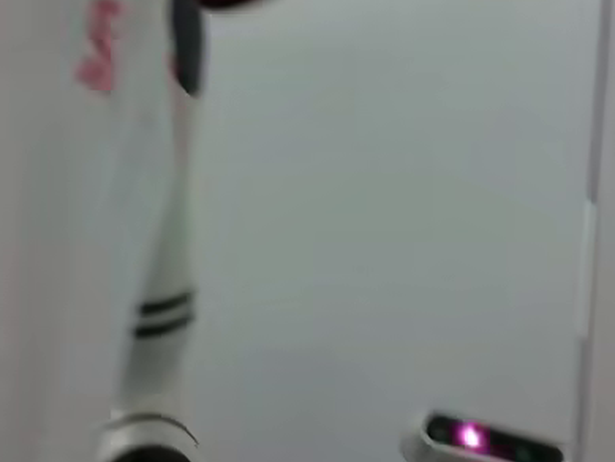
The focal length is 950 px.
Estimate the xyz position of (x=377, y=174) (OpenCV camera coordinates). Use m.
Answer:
(0.060, -0.049, 0.824)

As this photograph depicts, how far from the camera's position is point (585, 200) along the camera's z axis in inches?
31.42

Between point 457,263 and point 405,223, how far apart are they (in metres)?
0.055

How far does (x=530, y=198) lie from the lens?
80.3 centimetres

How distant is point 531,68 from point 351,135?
164mm

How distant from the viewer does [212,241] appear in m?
0.834

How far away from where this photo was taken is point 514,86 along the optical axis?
0.817 m

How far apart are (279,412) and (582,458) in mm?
252

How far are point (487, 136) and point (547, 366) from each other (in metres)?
0.199

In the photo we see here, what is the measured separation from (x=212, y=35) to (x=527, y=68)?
282 millimetres

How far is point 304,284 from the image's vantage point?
0.820m

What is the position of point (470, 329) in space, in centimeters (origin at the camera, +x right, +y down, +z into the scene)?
(13.6, 8.3, 79.9)

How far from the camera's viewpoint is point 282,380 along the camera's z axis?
0.814m

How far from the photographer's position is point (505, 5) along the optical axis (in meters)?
0.828

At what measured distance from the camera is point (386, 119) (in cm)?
83.0

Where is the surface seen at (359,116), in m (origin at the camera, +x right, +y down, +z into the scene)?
(0.046, -0.100, 0.834)

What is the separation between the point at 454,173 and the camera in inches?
32.07

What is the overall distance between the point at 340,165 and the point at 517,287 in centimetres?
18.3
